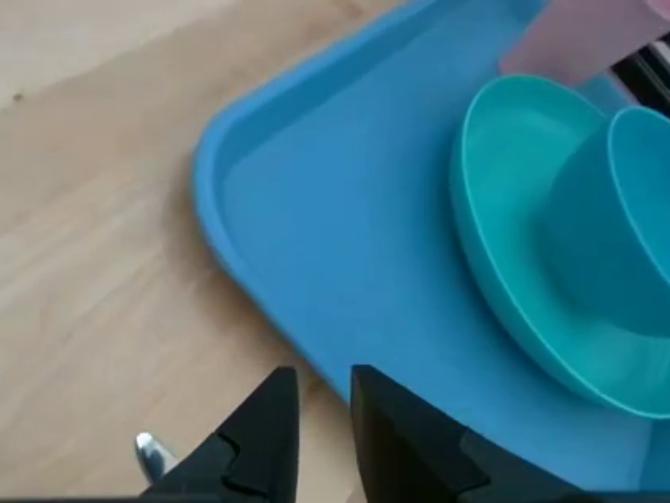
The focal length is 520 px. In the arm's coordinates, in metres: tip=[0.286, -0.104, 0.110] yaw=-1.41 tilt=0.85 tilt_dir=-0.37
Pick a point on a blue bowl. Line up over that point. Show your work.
Blue bowl: at (661, 228)
Spot straight below the gripper: (148, 432)
Gap right in the picture ≈ 0.341 m
Gap up in the picture ≈ 0.150 m
Picture right, in the arm's axes = (cos(yaw), sin(yaw)) = (cos(-1.41), sin(-1.41)) = (0.160, -0.987)
Picture up, in the arm's axes = (-sin(yaw), cos(yaw)) = (0.987, 0.160)
Move = gap right · picture right + gap up · picture up = 0.341 · (0.160, -0.987) + 0.150 · (0.987, 0.160) = (0.203, -0.313) m
New position = tip + move = (0.286, -0.104) + (0.203, -0.313) = (0.489, -0.417) m
Length of the move = √(0.203² + (-0.313)²) = 0.373 m
Already lined up (within 0.02 m)? 0.373 ≥ 0.02, so no
